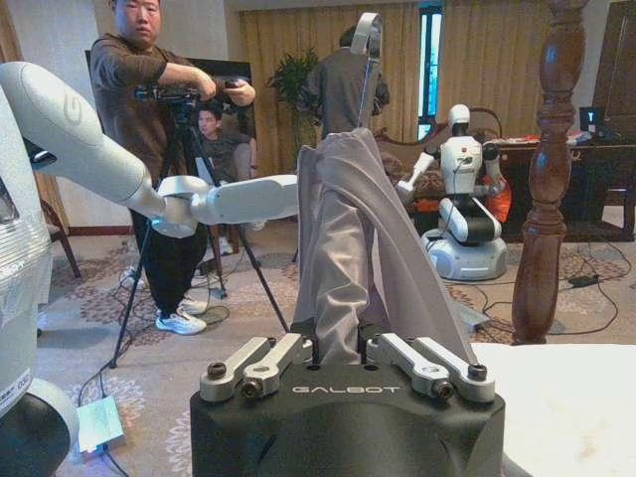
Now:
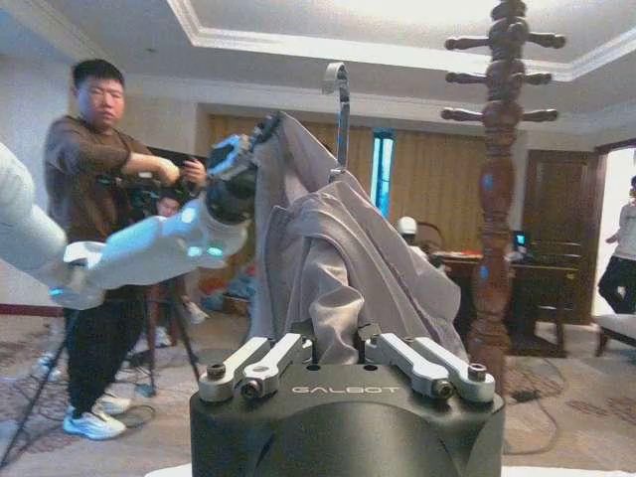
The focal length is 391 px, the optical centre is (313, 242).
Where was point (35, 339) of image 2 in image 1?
[116, 255]
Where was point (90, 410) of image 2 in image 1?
[175, 312]
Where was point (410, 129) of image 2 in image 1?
[463, 0]
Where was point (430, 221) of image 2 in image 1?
[486, 105]
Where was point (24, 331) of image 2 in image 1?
[106, 249]
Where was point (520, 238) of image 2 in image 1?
[590, 115]
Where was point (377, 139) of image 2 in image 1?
[424, 16]
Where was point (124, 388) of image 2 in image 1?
[199, 292]
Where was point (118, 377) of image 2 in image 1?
[193, 283]
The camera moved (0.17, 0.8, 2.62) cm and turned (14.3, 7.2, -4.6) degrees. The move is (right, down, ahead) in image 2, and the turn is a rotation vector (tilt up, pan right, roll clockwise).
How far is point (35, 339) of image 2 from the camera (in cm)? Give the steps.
Match in image 1: (116, 255)
Lens distortion: small
With the camera's turn undone = (116, 255) rotated by (-14.3, -7.2, 4.6) degrees = (36, 340)
Parallax in x = 36 - 35 = 1 px, too small to triangulate
Depth: about 294.9 cm
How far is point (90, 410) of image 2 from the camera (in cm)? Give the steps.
Match in image 1: (175, 312)
Lens distortion: small
With the camera's turn undone = (175, 312) rotated by (-14.3, -7.2, 4.6) degrees = (92, 412)
Parallax in x = 92 - 90 = 2 px, too small to triangulate
Depth: about 182.1 cm
